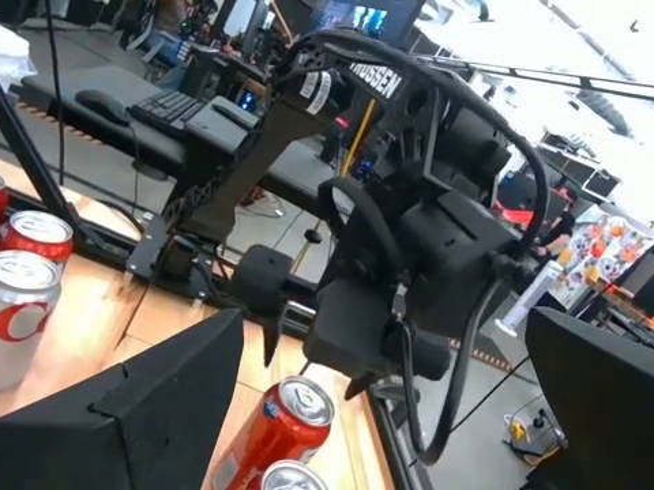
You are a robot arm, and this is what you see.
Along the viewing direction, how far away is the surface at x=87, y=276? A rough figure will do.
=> ~63cm
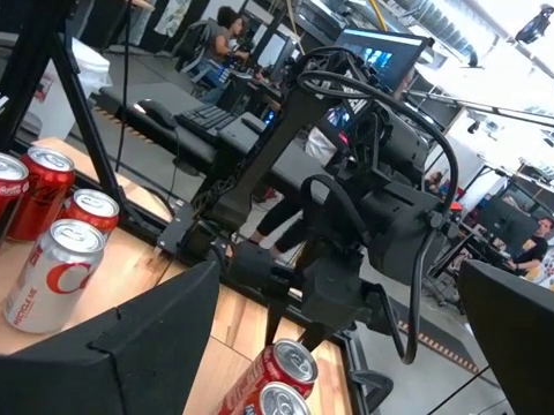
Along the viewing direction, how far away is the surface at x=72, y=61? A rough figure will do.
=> ~61cm
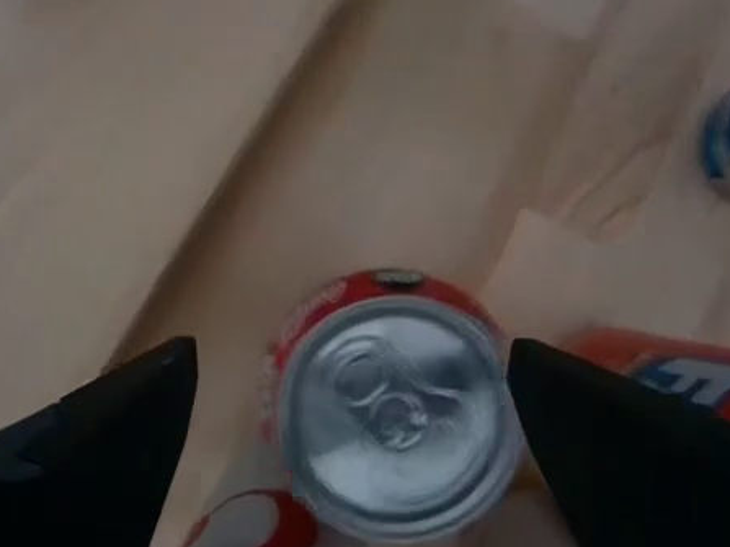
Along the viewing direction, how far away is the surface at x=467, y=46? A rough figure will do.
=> ~24cm
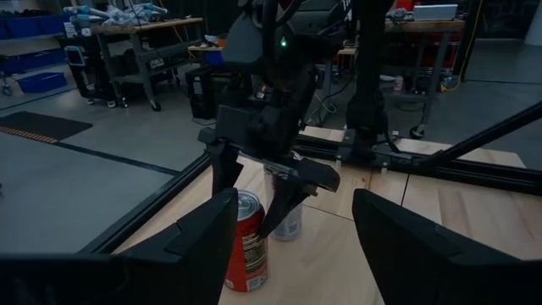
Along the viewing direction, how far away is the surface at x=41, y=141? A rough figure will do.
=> ~285cm
